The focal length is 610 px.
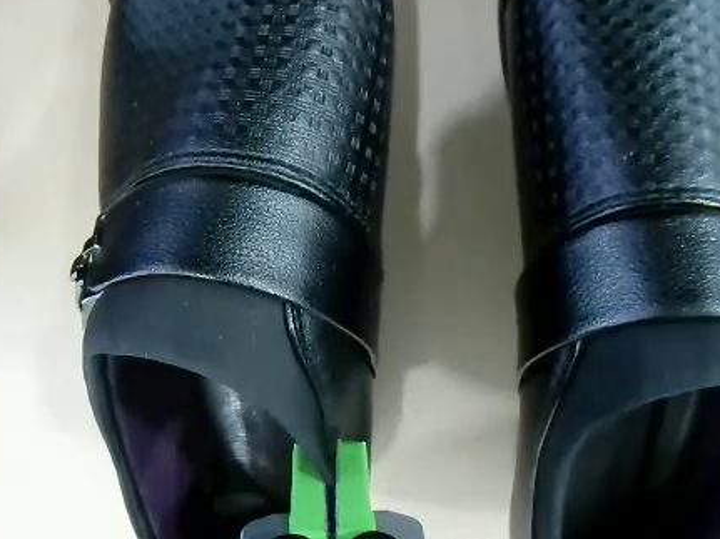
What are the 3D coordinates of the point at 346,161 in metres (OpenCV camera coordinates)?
(-0.003, -0.024, 0.133)

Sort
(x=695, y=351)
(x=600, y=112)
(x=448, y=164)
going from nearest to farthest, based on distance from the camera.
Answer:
(x=695, y=351) → (x=600, y=112) → (x=448, y=164)

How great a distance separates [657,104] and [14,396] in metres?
0.282

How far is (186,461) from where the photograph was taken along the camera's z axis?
0.540 ft

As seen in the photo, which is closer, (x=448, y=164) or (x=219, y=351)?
(x=219, y=351)

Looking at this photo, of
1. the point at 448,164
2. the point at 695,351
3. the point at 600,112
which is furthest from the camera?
the point at 448,164

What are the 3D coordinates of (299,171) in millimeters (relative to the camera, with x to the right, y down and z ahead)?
(-12, -21, 126)

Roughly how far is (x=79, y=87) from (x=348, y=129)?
12.3 centimetres

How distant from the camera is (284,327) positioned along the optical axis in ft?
0.385

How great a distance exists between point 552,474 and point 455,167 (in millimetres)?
102

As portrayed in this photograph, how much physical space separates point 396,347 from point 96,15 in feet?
0.529

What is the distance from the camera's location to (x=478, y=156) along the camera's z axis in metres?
0.190

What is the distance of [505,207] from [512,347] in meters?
0.051

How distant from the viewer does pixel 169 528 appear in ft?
0.520

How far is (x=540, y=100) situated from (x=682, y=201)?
0.043 m

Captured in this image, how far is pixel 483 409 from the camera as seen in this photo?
220mm

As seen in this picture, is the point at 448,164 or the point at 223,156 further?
the point at 448,164

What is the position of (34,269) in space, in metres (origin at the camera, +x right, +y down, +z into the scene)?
(-0.134, -0.002, 0.226)

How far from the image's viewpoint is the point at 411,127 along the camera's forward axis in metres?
0.190

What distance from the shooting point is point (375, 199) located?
144 mm

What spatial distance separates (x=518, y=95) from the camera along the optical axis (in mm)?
152

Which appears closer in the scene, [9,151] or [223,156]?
[223,156]

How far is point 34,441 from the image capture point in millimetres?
259
